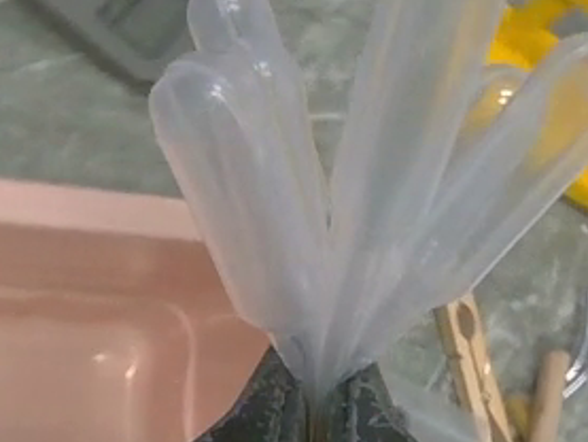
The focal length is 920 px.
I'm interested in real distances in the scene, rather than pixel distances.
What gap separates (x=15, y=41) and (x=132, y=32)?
0.05 m

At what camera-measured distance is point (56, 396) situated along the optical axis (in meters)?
0.36

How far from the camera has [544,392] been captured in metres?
0.45

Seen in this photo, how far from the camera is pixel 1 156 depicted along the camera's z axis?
373 millimetres

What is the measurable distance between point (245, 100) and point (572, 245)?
1.293ft

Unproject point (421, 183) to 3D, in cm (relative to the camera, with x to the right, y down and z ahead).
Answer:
(1.9, -0.5, 13.2)

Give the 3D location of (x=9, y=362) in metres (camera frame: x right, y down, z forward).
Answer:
(-0.108, 0.054, 0.360)

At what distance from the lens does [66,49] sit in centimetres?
39.0

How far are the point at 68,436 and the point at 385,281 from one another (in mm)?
265

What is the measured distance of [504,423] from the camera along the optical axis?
436 millimetres

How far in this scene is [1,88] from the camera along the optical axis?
0.38m

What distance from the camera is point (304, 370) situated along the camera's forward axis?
0.412ft

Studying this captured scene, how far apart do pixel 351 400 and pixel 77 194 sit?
14.1cm

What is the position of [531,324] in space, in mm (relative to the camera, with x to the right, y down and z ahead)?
(125, 54, 469)

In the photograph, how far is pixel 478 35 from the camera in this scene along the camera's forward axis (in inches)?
5.28

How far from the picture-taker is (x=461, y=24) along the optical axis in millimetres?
133
